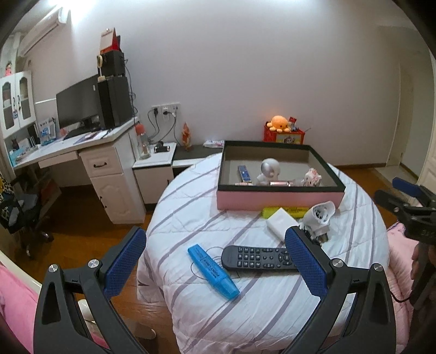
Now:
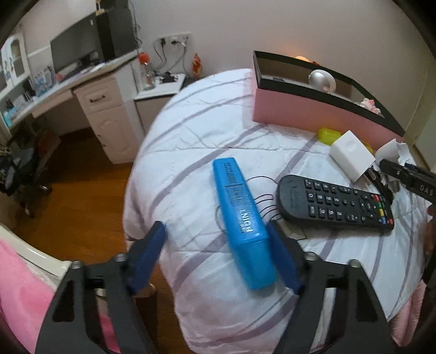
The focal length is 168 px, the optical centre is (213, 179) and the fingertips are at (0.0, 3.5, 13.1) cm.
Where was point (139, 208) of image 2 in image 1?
[150, 264]
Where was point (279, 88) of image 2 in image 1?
[231, 189]
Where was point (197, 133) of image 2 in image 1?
[182, 222]
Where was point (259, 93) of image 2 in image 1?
[219, 193]
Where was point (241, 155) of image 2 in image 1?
[206, 235]
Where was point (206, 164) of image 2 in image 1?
[187, 241]
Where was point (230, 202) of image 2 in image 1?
[199, 260]
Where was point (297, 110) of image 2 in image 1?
[245, 200]
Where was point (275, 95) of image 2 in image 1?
[229, 193]
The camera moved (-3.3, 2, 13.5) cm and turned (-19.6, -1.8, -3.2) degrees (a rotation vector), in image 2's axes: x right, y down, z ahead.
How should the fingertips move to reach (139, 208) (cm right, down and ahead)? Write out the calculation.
In image 1: (150, 264)
Lens distortion: too large to triangulate
Estimated depth ≈ 16.1 cm
Right of the camera ≈ -7.7 cm
Down from the camera ≈ 3.0 cm
From the fingertips = (right, down, depth) - fingertips = (-7.7, 3.0, 16.1) - (0.0, 3.5, 13.1) = (-7.7, -0.5, 3.0) cm
Between the fingers? no
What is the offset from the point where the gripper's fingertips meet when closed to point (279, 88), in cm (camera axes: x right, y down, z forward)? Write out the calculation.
In image 1: (231, 189)
Lens distortion: too large to triangulate
Estimated depth ≈ 16.2 cm
Right of the camera ≈ 7.6 cm
Down from the camera ≈ -10.4 cm
From the fingertips = (right, down, depth) - fingertips = (7.6, -10.4, 16.2) - (0.0, 3.5, 13.1) = (7.6, -13.9, 3.1) cm
Between the fingers? no
